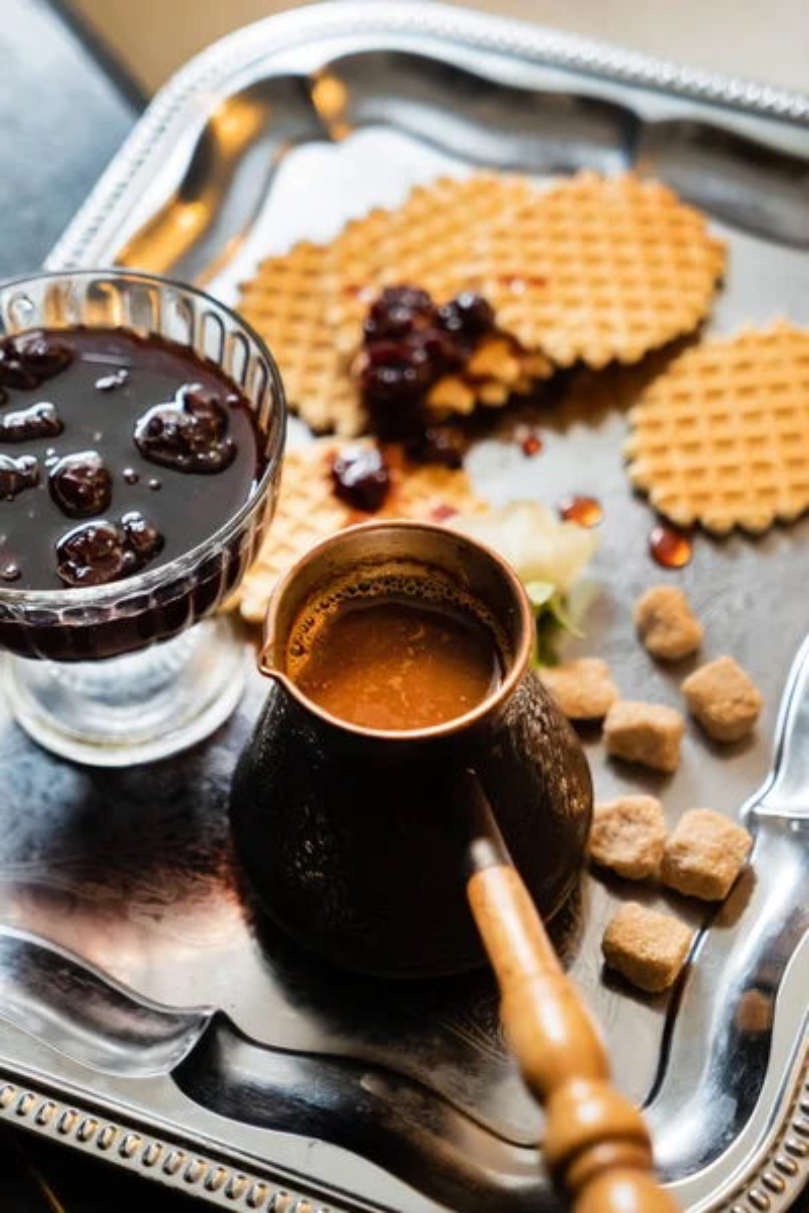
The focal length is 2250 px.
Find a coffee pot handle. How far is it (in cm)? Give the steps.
Location: (557, 1044)
Endpoints: (472, 789), (625, 1209)
Size in the image = √((625 - 472)² + (1209 - 789)²) = 447 px
Actual size ≈ 7.5 cm
Distance from the camera = focal length · actual size / size in the image = 2250 · 7.5 / 447 = 37.8 cm
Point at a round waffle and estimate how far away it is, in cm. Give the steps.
Location: (607, 269)
Endpoints: (498, 300), (725, 249)
Size in the image = √((725 - 498)² + (300 - 249)²) = 233 px
Actual size ≈ 6.4 cm
Distance from the camera = focal length · actual size / size in the image = 2250 · 6.4 / 233 = 61.8 cm
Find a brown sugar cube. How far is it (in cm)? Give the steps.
Location: (704, 856)
Endpoints: (684, 892), (725, 817)
Size in the image = √((725 - 684)² + (892 - 817)²) = 85 px
Actual size ≈ 1.9 cm
Distance from the camera = focal length · actual size / size in the image = 2250 · 1.9 / 85 = 50.3 cm
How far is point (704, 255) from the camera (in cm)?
62.2
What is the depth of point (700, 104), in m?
0.64
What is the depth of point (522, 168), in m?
0.65
